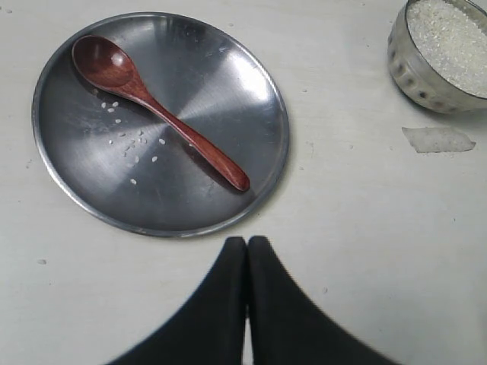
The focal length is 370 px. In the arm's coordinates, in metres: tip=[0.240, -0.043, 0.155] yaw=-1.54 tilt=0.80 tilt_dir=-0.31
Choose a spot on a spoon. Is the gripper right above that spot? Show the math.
Spoon: pixel (107, 68)
Spot straight below the gripper: (169, 294)
Gap right in the image: about -0.063 m
Gap up in the image: about 0.171 m
Image right, in the arm's axes = (cos(yaw), sin(yaw)) = (cos(-1.54), sin(-1.54)) = (0.031, -1.000)
Image up, in the arm's axes = (-sin(yaw), cos(yaw)) = (1.000, 0.031)
Move = gap right * image right + gap up * image up = -0.063 * (0.031, -1.000) + 0.171 * (1.000, 0.031) = (0.169, 0.068) m
Target = tip + move = (0.240, -0.043) + (0.169, 0.068) = (0.409, 0.025) m
Distance to move = sqrt(0.169^2 + 0.068^2) = 0.182 m
Lined up (within 0.02 m)? 0.182 >= 0.02, so no
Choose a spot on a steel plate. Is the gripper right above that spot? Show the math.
Steel plate: pixel (196, 70)
Spot straight below the gripper: (169, 294)
Gap right in the image: about 0.010 m
Gap up in the image: about 0.188 m
Image right, in the arm's axes = (cos(yaw), sin(yaw)) = (cos(-1.54), sin(-1.54)) = (0.031, -1.000)
Image up, in the arm's axes = (-sin(yaw), cos(yaw)) = (1.000, 0.031)
Move = gap right * image right + gap up * image up = 0.010 * (0.031, -1.000) + 0.188 * (1.000, 0.031) = (0.188, -0.004) m
Target = tip + move = (0.240, -0.043) + (0.188, -0.004) = (0.428, -0.047) m
Distance to move = sqrt(0.188^2 + (-0.004)^2) = 0.188 m
Lined up (within 0.02 m)? 0.188 >= 0.02, so no
